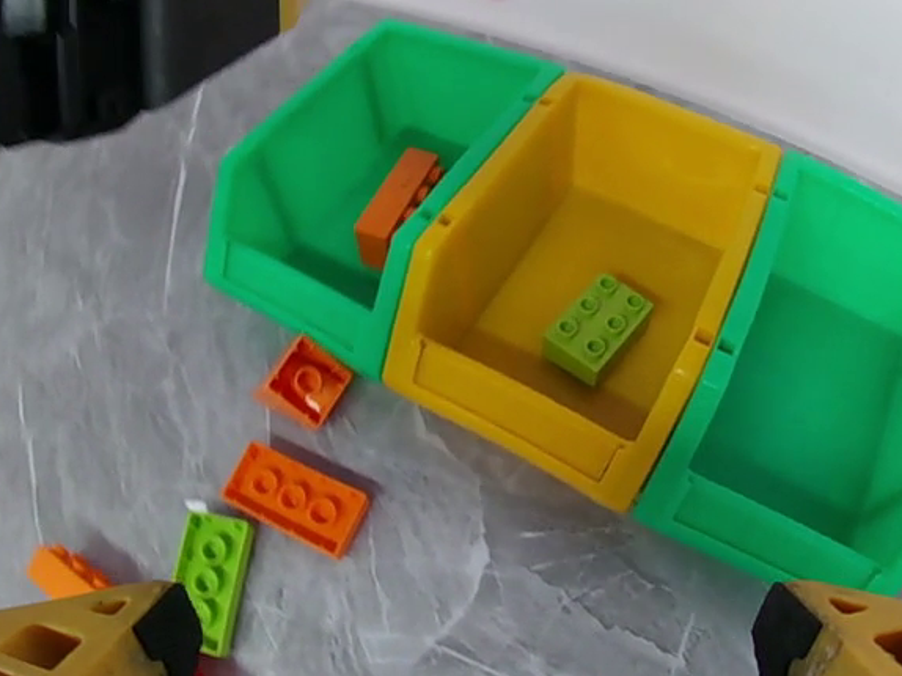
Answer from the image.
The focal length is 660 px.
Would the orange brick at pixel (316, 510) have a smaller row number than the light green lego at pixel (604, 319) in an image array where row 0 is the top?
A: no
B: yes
A
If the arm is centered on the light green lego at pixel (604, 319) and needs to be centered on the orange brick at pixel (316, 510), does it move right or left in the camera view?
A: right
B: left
B
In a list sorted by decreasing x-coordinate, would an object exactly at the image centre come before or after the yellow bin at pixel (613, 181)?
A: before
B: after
B
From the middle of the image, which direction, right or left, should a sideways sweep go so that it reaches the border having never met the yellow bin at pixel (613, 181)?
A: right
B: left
B
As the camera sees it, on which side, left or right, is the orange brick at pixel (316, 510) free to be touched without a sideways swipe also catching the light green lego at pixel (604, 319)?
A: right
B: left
B
